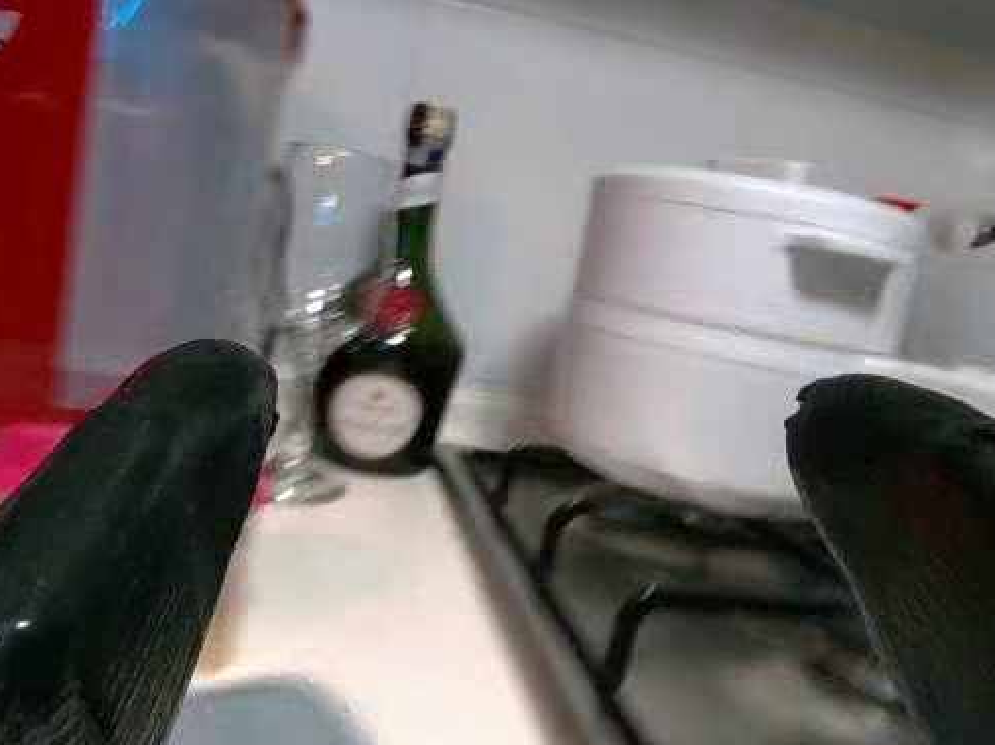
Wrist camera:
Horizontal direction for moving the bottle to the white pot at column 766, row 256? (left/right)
right
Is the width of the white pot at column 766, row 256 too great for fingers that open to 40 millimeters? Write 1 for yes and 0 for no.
1
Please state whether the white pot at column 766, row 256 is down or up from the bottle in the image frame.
up
